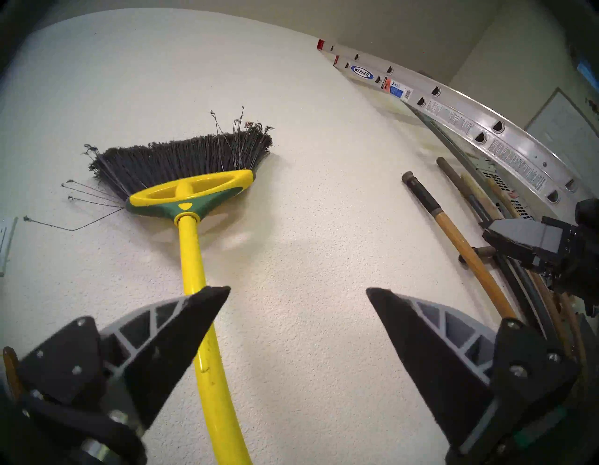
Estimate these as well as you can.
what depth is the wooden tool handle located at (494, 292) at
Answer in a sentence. From the lens, the wooden tool handle located at (494, 292) is about 0.496 meters away.
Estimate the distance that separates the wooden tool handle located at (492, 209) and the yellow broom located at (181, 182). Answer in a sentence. From the wooden tool handle located at (492, 209) to the yellow broom located at (181, 182) it is 0.981 meters.
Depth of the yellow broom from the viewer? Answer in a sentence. The range from the camera to the yellow broom is 0.355 meters.
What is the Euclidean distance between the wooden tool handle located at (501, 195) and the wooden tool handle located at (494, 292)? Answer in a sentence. Between the wooden tool handle located at (501, 195) and the wooden tool handle located at (494, 292), the distance is 0.520 meters.
